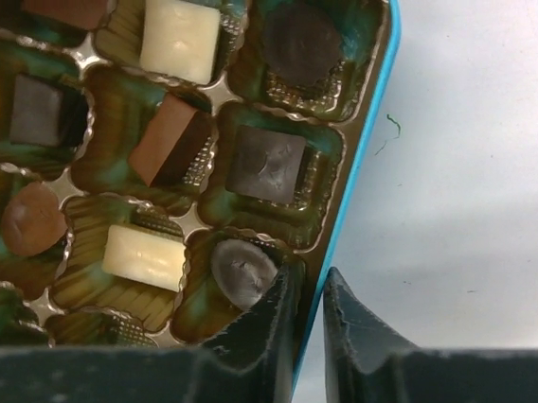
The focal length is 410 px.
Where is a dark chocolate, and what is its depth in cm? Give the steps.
Pixel: (302, 40)
Opposite edges: (267, 63), (333, 22)
Apparent size = √((333 − 267)² + (63 − 22)²) = 78 px
True size ≈ 2.7 cm
Depth = focal length × true size / apparent size = 410 × 2.7 / 78 = 14.2 cm
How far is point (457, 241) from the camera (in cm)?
18.9
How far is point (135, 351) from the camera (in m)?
0.04
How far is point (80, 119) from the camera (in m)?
0.15
